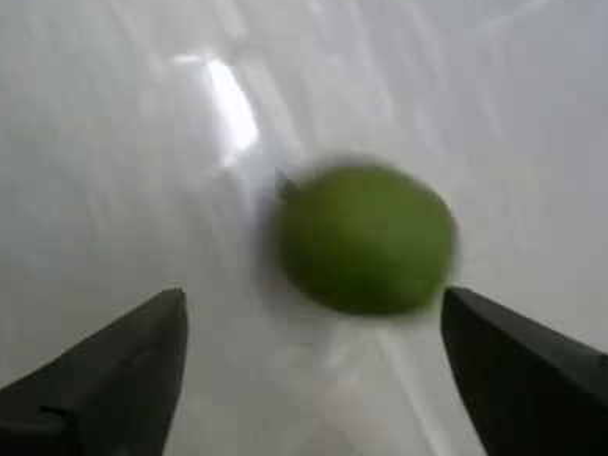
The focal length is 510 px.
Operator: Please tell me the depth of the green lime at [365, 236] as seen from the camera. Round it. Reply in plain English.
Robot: 0.16 m, roughly.
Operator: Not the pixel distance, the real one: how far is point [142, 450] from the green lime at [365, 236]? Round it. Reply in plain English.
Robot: Approximately 0.09 m.
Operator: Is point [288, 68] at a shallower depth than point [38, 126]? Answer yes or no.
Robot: No.
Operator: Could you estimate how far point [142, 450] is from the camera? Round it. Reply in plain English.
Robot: The depth is 0.08 m.
